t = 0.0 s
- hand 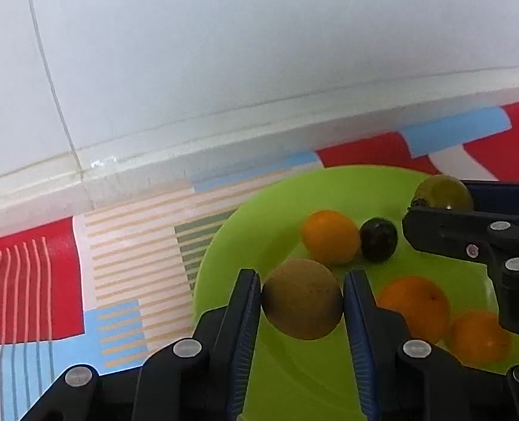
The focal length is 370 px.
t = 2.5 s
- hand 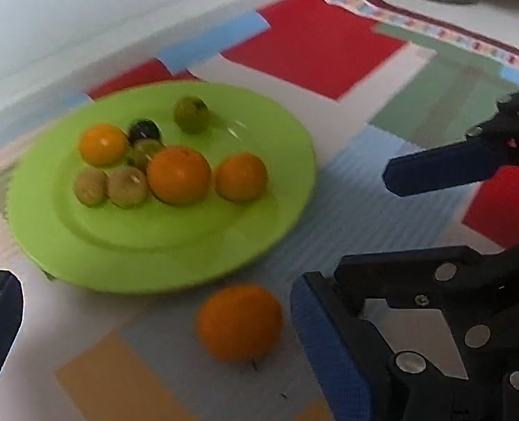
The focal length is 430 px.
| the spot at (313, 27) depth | 48.1 cm |
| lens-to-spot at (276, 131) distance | 31.4 cm |
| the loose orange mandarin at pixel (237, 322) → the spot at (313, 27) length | 40.5 cm |
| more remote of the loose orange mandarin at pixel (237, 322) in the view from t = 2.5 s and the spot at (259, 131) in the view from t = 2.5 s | the spot at (259, 131) in the view from t = 2.5 s |
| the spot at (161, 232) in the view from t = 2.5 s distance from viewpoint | 26.1 cm |
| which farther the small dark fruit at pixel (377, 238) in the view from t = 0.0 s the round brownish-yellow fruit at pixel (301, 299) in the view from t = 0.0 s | the small dark fruit |
